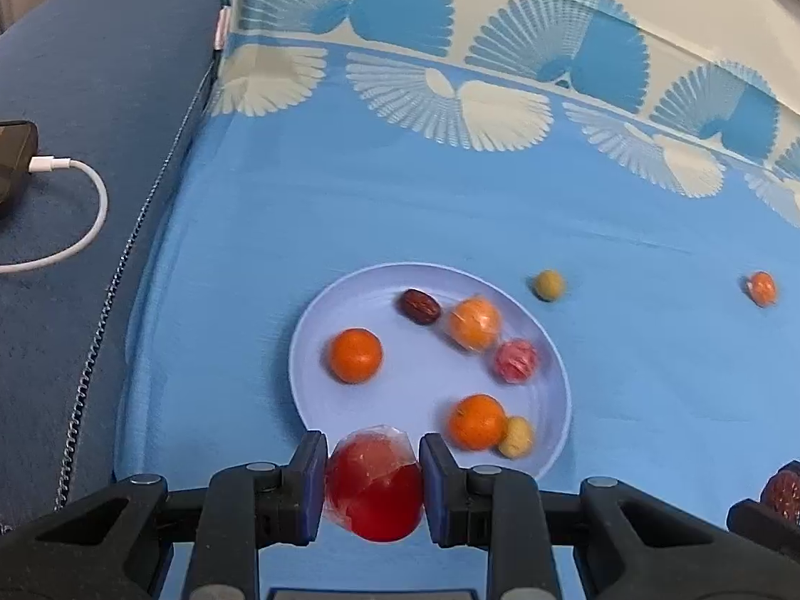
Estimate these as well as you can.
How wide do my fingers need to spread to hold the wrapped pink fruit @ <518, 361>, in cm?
It's about 3.2 cm across.

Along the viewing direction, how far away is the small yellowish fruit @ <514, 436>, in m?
The small yellowish fruit @ <514, 436> sits about 0.330 m away.

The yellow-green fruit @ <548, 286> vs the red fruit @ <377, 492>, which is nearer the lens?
The red fruit is nearer.

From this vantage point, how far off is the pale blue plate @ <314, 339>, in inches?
Looks like 14.3 in.

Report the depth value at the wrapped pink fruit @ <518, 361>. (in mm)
The depth is 366 mm.

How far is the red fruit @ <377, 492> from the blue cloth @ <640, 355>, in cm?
37.0 cm or so.

